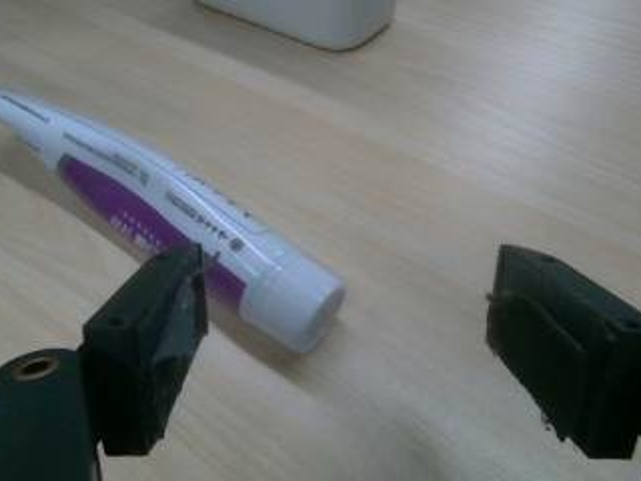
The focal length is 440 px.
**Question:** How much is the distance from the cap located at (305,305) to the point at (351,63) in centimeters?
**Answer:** roughly 18.1 cm

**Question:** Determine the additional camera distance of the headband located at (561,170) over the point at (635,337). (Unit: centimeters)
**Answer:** I can't tell, because I don't see any headband.

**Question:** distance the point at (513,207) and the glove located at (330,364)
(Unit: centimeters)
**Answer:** I don't see any glove in this image.

